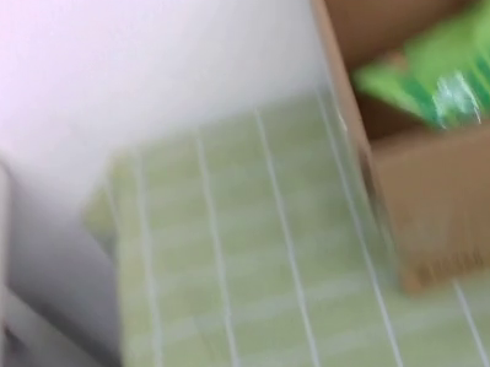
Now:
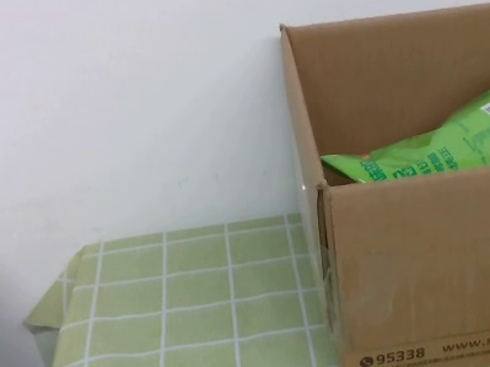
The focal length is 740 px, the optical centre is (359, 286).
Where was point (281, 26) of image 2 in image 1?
out of view
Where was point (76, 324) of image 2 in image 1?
[132, 244]
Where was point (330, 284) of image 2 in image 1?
[380, 221]
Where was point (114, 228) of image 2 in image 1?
[144, 127]
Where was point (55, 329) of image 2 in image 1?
[110, 227]
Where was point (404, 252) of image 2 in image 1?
[454, 188]
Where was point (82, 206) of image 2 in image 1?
[107, 112]
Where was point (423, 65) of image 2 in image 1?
out of view
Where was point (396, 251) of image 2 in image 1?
[445, 189]
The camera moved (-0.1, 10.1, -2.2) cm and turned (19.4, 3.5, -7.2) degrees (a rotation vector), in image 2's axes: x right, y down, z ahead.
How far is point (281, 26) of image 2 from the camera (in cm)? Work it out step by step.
Match in image 1: out of view, so can't triangulate
Depth ≈ 51.3 cm
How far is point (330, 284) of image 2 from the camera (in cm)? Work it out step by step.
Match in image 1: (380, 221)
Lens distortion: small
Without the rotation = (380, 221) rotated by (-19.4, -3.5, 7.2) degrees = (326, 475)
Disparity in y = 475 − 284 = 191 px
Pixels from centre = 475 − 286 = 189 px
Depth = (focal length × move down − pixels from centre × move ahead) / disparity = (740 × 10.1 − 189 × (-2.2)) / 191 = (7474 − (-415.8)) / 191 = 7889.8 / 191 = 41.3 cm
